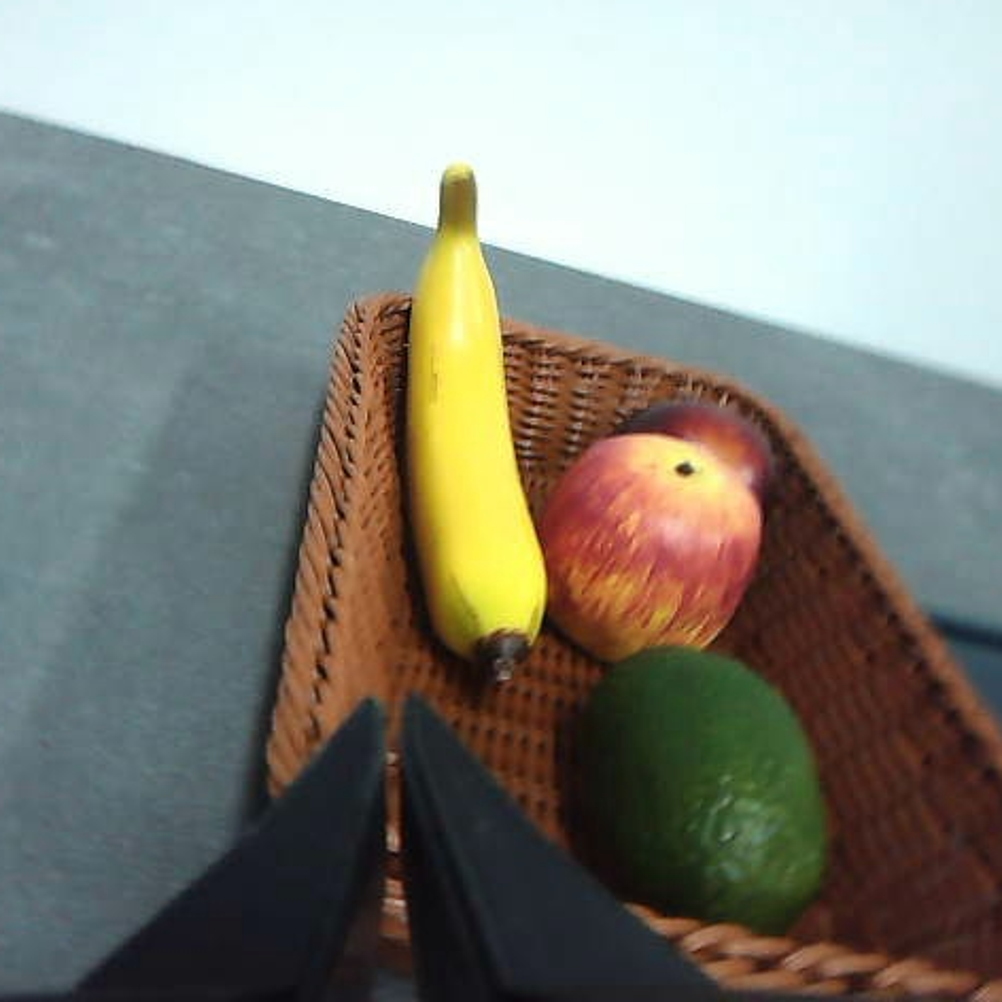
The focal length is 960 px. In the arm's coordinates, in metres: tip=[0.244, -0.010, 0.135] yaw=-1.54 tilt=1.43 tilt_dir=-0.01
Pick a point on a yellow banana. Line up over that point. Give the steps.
Yellow banana: at (468, 453)
Where the gripper would land: below the picture
Gap right in the picture ≈ 0.040 m
Gap up in the picture ≈ 0.199 m
Picture right, in the arm's axes = (cos(yaw), sin(yaw)) = (cos(-1.54), sin(-1.54)) = (0.031, -1.000)
Picture up, in the arm's axes = (-sin(yaw), cos(yaw)) = (1.000, 0.031)
Move = gap right × picture right + gap up × picture up = 0.040 × (0.031, -1.000) + 0.199 × (1.000, 0.031) = (0.200, -0.034) m
New position = tip + move = (0.244, -0.010) + (0.200, -0.034) = (0.444, -0.044) m
Distance to move = √(0.200² + (-0.034)²) = 0.203 m
Lined up before the move (within 0.02 m)? 0.203 ≥ 0.02, so no
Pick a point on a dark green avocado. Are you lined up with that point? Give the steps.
Dark green avocado: at (701, 782)
Where the gripper would land: below the picture
Gap right in the picture ≈ 0.090 m
Gap up in the picture ≈ 0.069 m
Picture right, in the arm's axes = (cos(yaw), sin(yaw)) = (cos(-1.54), sin(-1.54)) = (0.031, -1.000)
Picture up, in the arm's axes = (-sin(yaw), cos(yaw)) = (1.000, 0.031)
Move = gap right × picture right + gap up × picture up = 0.090 × (0.031, -1.000) + 0.069 × (1.000, 0.031) = (0.072, -0.088) m
New position = tip + move = (0.244, -0.010) + (0.072, -0.088) = (0.316, -0.098) m
Distance to move = √(0.072² + (-0.088)²) = 0.114 m
Lined up (within 0.02 m)? 0.114 ≥ 0.02, so no
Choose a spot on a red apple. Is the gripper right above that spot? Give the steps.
Red apple: at (652, 540)
Where the gripper would land: below the picture
Gap right in the picture ≈ 0.094 m
Gap up in the picture ≈ 0.156 m
Picture right, in the arm's axes = (cos(yaw), sin(yaw)) = (cos(-1.54), sin(-1.54)) = (0.031, -1.000)
Picture up, in the arm's axes = (-sin(yaw), cos(yaw)) = (1.000, 0.031)
Move = gap right × picture right + gap up × picture up = 0.094 × (0.031, -1.000) + 0.156 × (1.000, 0.031) = (0.159, -0.089) m
New position = tip + move = (0.244, -0.010) + (0.159, -0.089) = (0.403, -0.099) m
Distance to move = √(0.159² + (-0.089)²) = 0.182 m
Lined up (within 0.02 m)? 0.182 ≥ 0.02, so no
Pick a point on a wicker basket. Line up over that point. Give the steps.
Wicker basket: at (338, 516)
Where the gripper would land: below the picture
Gap right in the picture ≈ -0.002 m
Gap up in the picture ≈ 0.133 m
Picture right, in the arm's axes = (cos(yaw), sin(yaw)) = (cos(-1.54), sin(-1.54)) = (0.031, -1.000)
Picture up, in the arm's axes = (-sin(yaw), cos(yaw)) = (1.000, 0.031)
Move = gap right × picture right + gap up × picture up = -0.002 × (0.031, -1.000) + 0.133 × (1.000, 0.031) = (0.133, 0.006) m
New position = tip + move = (0.244, -0.010) + (0.133, 0.006) = (0.377, -0.004) m
Distance to move = √(0.133² + 0.006²) = 0.133 m
Lined up before the move (within 0.02 m)? 0.133 ≥ 0.02, so no
